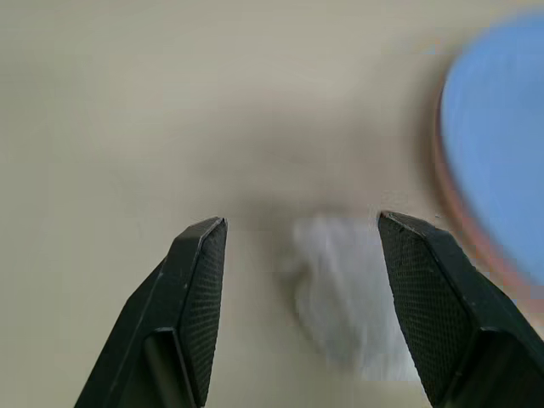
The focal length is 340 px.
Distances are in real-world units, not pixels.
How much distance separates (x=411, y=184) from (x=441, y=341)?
0.128 m

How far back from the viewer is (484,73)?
20.2 cm

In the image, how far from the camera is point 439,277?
0.066 metres

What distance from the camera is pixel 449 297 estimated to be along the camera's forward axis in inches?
2.49

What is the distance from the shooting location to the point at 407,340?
8.2cm

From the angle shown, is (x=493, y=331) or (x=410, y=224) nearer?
(x=493, y=331)

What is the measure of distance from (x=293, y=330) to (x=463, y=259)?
8.8 cm

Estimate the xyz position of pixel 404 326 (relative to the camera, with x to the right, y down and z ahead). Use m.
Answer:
(0.034, 0.031, 0.084)

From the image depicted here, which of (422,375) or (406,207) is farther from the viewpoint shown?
(406,207)

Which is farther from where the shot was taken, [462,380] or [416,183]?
[416,183]

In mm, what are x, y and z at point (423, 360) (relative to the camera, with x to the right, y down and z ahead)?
(34, 35, 73)

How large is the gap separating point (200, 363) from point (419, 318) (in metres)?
0.049

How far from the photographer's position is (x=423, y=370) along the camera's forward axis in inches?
2.88

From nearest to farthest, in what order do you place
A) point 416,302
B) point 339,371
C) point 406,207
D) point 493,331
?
point 493,331 < point 416,302 < point 339,371 < point 406,207

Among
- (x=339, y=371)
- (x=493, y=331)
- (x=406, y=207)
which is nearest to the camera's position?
(x=493, y=331)

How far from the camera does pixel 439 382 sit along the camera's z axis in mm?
67

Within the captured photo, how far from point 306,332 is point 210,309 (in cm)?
7.5

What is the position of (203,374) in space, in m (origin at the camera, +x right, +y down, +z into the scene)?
(-0.014, 0.037, 0.072)

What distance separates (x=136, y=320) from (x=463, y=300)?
0.195 ft

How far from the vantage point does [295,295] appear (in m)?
0.147

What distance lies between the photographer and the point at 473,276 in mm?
64

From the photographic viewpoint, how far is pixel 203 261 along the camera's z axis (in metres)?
0.074

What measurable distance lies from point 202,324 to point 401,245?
5.2 cm
